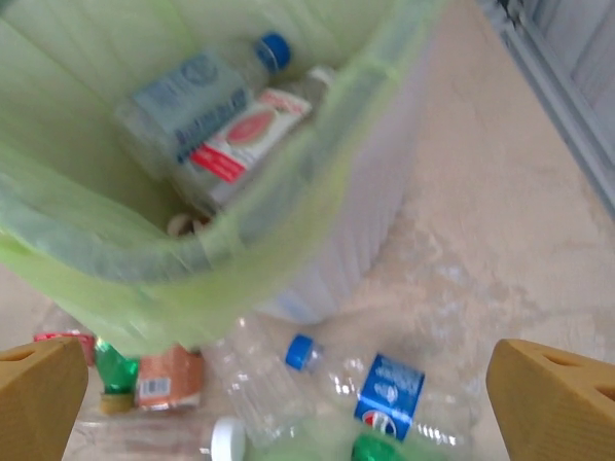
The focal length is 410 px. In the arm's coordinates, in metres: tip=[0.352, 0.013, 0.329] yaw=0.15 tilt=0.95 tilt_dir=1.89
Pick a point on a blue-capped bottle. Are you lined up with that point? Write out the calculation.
Blue-capped bottle: at (387, 394)
Spot straight below the gripper: (365, 396)
Gap right in the image ≈ 0.016 m
Gap up in the image ≈ 0.002 m
Image right, in the arm's axes = (cos(yaw), sin(yaw)) = (cos(0.15), sin(0.15)) = (0.989, 0.149)
Image up, in the arm's axes = (-sin(yaw), cos(yaw)) = (-0.149, 0.989)
Move = gap right × image right + gap up × image up = 0.016 × (0.989, 0.149) + 0.002 × (-0.149, 0.989) = (0.016, 0.004) m
Goal = tip + move = (0.352, 0.013) + (0.016, 0.004) = (0.368, 0.017) m
Length of the move = √(0.016² + 0.004²) = 0.016 m
Lined up (within 0.02 m)? 0.016 < 0.02, so yes
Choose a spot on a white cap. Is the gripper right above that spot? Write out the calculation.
White cap: at (227, 442)
Spot straight below the gripper: (365, 396)
Gap right in the image ≈ -0.115 m
Gap up in the image ≈ -0.034 m
Image right, in the arm's axes = (cos(yaw), sin(yaw)) = (cos(0.15), sin(0.15)) = (0.989, 0.149)
Image up, in the arm's axes = (-sin(yaw), cos(yaw)) = (-0.149, 0.989)
Move = gap right × image right + gap up × image up = -0.115 × (0.989, 0.149) + (-0.034) × (-0.149, 0.989) = (-0.109, -0.051) m
Goal = tip + move = (0.352, 0.013) + (-0.109, -0.051) = (0.243, -0.038) m
Length of the move = √((-0.109)² + (-0.051)²) = 0.120 m
Lined up (within 0.02 m)? 0.120 ≥ 0.02, so no
